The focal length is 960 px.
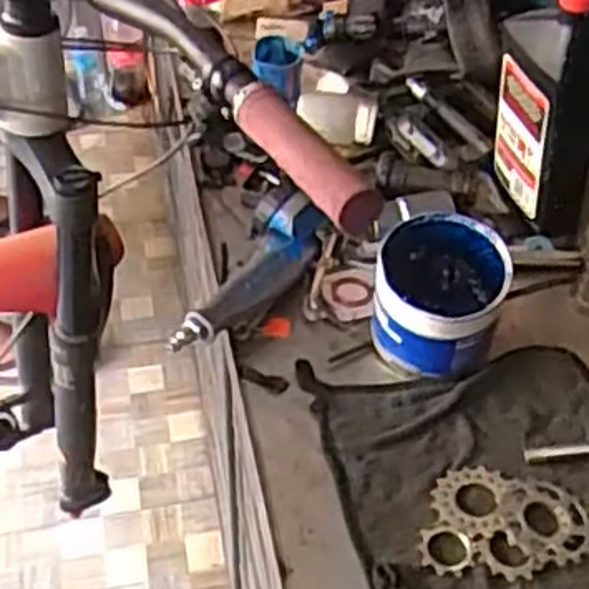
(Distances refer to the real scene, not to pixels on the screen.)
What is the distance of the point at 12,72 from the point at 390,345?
0.373m

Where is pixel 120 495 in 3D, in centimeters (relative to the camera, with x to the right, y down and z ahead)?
(-28.7, 33.1, 166.2)

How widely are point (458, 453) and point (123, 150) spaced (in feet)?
6.182

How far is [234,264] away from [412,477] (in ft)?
0.823

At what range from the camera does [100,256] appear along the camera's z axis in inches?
37.79

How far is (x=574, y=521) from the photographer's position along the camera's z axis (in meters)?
0.660

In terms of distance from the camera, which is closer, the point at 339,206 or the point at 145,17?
the point at 339,206

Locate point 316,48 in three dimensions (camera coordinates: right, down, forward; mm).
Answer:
(23, -265, 1024)

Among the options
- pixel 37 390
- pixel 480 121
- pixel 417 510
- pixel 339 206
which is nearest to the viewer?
pixel 339 206

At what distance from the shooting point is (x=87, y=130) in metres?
2.394

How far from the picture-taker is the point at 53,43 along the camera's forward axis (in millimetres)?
778

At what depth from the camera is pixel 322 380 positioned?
75.1cm

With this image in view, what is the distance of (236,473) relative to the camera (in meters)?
1.076

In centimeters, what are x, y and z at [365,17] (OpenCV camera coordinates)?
(7.6, -29.9, 101.4)

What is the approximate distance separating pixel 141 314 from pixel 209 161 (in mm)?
1084

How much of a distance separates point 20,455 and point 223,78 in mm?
1230

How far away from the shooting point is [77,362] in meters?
0.966

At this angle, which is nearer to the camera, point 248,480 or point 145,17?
point 145,17

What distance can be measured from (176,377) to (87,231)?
3.199ft

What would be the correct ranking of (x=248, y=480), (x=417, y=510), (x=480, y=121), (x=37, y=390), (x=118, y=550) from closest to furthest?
(x=417, y=510) < (x=480, y=121) < (x=248, y=480) < (x=37, y=390) < (x=118, y=550)

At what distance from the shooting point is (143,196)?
2296mm

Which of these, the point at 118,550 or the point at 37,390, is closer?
the point at 37,390

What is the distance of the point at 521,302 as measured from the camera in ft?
2.734
